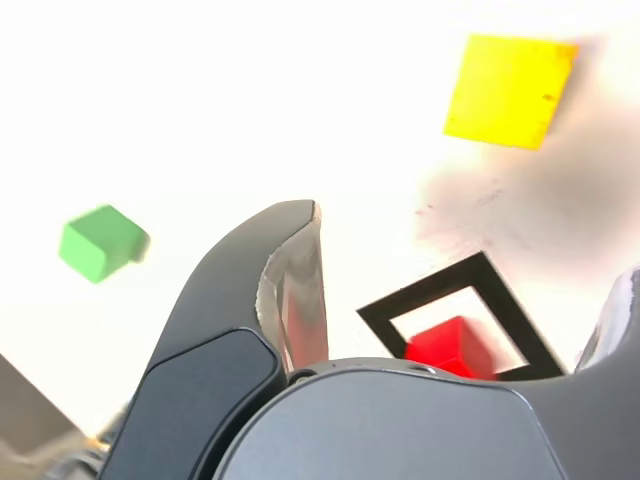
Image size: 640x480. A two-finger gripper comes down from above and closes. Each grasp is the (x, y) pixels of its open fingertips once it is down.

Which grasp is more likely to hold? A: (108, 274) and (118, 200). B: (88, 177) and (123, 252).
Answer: A

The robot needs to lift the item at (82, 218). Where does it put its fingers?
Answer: [[89, 185], [131, 283]]

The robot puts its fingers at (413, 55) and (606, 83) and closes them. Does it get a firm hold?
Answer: Yes

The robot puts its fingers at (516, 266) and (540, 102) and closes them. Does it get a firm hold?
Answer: No

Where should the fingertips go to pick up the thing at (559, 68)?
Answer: [[431, 76], [572, 96]]

